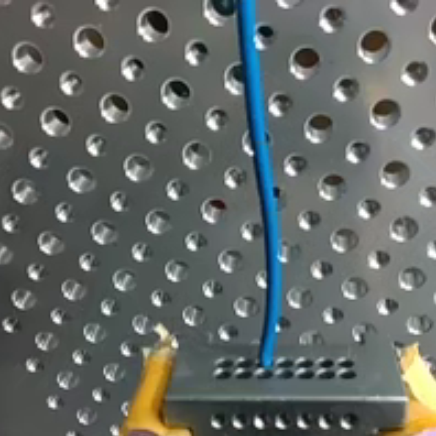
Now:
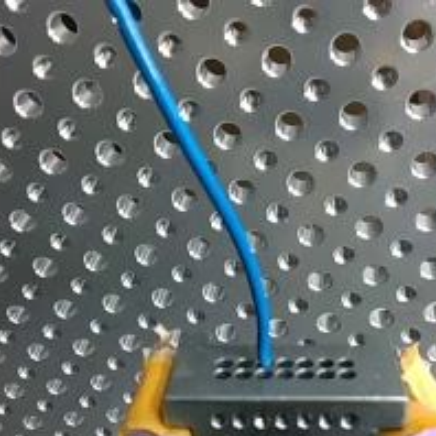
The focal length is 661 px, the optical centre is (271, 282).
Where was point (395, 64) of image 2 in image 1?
out of view
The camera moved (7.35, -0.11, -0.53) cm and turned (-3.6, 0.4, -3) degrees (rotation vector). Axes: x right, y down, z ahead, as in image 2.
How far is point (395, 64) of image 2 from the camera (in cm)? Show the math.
Same point in image 1: out of view, so can't triangulate
Depth by eye ≈ 19.2 cm
